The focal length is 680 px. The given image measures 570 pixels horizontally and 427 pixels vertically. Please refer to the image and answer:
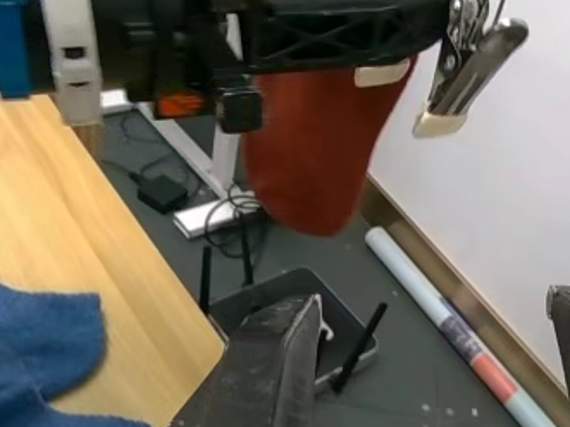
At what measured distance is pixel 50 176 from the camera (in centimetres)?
47.8

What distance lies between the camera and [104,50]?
0.19 meters

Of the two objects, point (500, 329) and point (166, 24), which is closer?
point (166, 24)

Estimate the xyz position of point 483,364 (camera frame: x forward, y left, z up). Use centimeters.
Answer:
(120.4, -36.9, -28.1)

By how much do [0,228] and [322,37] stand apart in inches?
11.90

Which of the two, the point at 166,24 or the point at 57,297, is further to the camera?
the point at 57,297

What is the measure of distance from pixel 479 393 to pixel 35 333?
1.01m

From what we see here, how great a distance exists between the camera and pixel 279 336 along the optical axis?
0.08 m

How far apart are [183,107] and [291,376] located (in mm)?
141

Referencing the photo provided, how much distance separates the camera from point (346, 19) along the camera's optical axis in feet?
0.65

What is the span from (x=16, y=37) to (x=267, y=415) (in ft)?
0.49

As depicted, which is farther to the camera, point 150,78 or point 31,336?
point 31,336

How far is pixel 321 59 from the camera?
205 millimetres

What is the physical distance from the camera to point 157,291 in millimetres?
407

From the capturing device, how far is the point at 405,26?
0.21m

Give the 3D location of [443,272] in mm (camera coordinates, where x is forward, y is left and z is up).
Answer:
(1341, -325, -122)

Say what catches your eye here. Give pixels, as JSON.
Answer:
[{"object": "rust red sock", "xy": [321, 148]}]

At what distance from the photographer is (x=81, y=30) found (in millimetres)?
183
